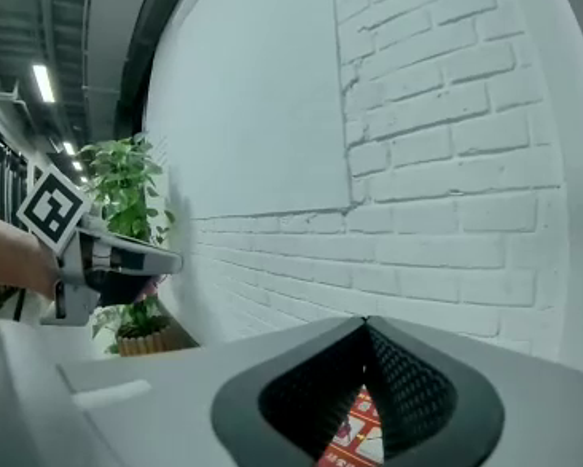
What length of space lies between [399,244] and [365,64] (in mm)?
371

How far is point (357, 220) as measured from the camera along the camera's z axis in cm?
47.6

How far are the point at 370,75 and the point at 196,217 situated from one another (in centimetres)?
110.0

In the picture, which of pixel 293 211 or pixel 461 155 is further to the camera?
pixel 293 211

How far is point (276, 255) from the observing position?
0.727 meters

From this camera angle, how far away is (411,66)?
32.4cm

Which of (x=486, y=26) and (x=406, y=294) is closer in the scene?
(x=486, y=26)

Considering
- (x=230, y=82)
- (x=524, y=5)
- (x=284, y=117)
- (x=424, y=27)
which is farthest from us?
(x=230, y=82)

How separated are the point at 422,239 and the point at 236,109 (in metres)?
0.773

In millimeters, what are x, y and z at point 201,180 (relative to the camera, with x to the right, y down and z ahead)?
(-435, -239, 1157)

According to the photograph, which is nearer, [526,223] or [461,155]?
[526,223]

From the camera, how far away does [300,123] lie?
567 millimetres

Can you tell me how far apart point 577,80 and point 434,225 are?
1.018 feet

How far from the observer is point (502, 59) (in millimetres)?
205

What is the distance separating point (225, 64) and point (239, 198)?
58.1 cm

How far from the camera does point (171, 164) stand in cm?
164.8

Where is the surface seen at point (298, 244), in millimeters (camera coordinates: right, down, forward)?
(18, 29, 637)

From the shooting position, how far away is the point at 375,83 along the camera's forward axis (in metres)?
0.389

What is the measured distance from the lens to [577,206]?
0.549ft

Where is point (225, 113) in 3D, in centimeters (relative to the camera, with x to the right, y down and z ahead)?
(-27.7, -45.3, 89.6)

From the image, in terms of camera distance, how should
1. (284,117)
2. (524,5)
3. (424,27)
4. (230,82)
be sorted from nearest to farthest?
(524,5), (424,27), (284,117), (230,82)

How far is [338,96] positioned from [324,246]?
341 millimetres

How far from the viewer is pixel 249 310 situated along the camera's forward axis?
0.940 metres
